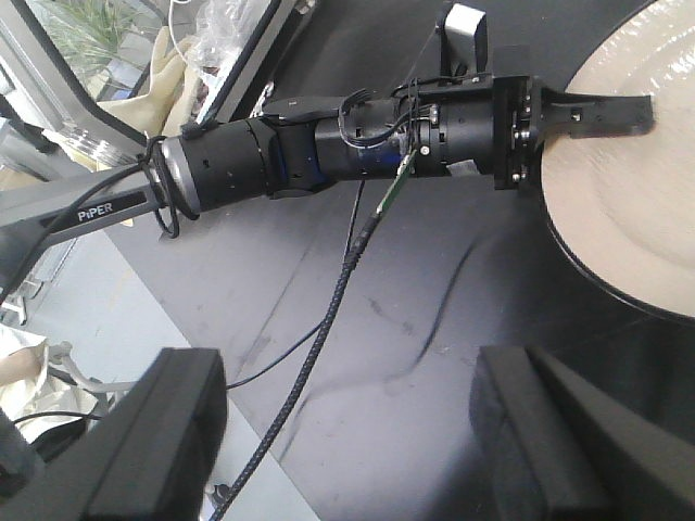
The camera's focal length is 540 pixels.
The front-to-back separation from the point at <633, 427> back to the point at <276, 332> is 50 centimeters.
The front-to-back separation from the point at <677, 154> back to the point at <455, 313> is 12 centimeters.
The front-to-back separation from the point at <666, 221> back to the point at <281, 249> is 36 centimeters.
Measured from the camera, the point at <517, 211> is 44 centimeters away.
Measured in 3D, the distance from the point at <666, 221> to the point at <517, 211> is 15 centimeters.
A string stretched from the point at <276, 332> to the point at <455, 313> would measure 23 centimeters.
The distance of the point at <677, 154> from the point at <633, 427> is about 29 centimeters.
